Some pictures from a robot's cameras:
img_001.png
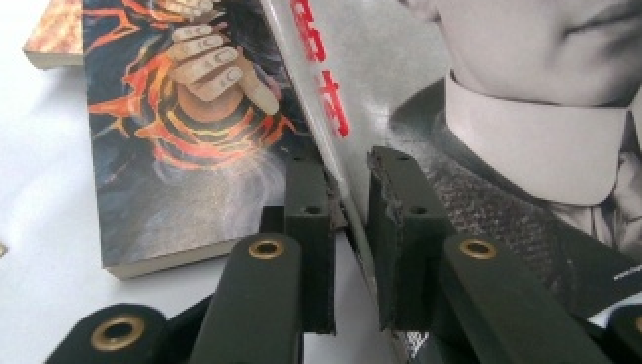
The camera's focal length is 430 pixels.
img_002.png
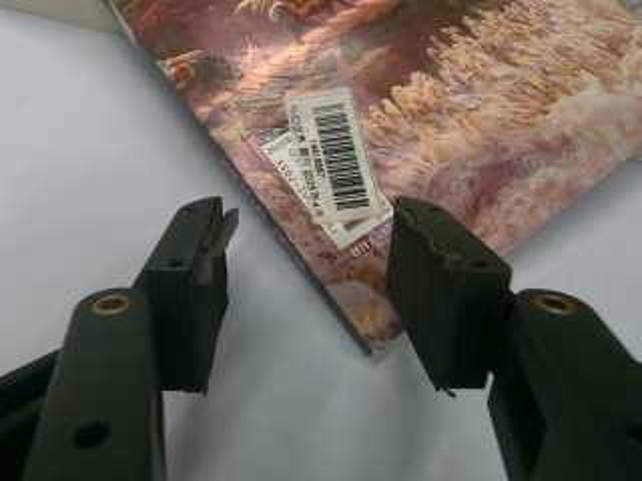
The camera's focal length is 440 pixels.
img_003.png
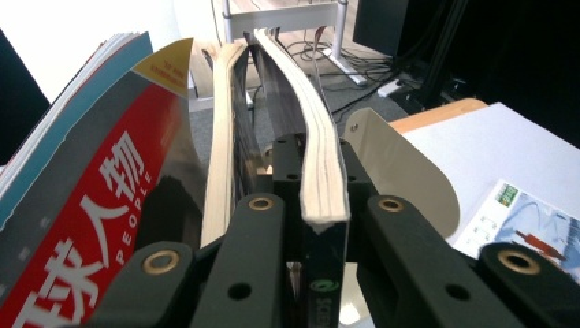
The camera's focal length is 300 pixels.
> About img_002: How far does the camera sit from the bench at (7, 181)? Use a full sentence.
The estimated depth of the bench at (7, 181) from the camera is 4.4 inches.
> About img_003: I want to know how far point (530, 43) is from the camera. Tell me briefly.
The image puts point (530, 43) at a depth of 49.8 inches.
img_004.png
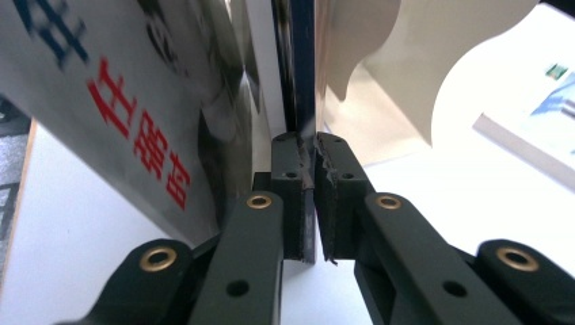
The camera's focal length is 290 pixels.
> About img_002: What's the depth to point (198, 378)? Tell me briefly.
The range from the camera to point (198, 378) is 2.8 inches.
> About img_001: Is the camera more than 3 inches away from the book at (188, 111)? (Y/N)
Y
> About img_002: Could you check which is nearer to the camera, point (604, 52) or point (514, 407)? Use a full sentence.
Between point (604, 52) and point (514, 407), the one that comes first in depth is point (514, 407).
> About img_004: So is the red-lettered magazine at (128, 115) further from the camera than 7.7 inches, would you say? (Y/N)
N
